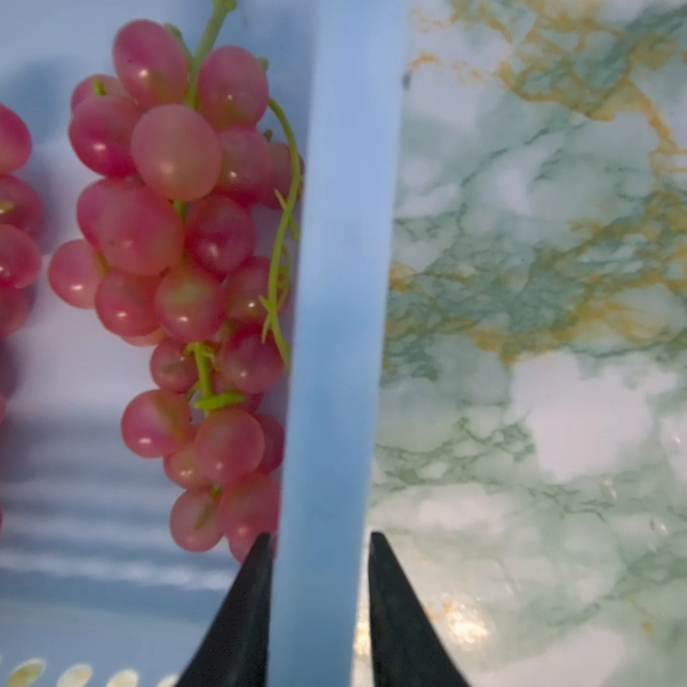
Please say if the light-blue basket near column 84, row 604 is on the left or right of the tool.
Left, as far as I can tell.
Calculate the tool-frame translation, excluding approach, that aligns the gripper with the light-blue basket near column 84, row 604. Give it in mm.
Move the gripper 79 millimetres to the left and 49 millimetres down.
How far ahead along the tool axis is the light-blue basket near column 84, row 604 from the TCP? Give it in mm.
Approx. 16 millimetres.
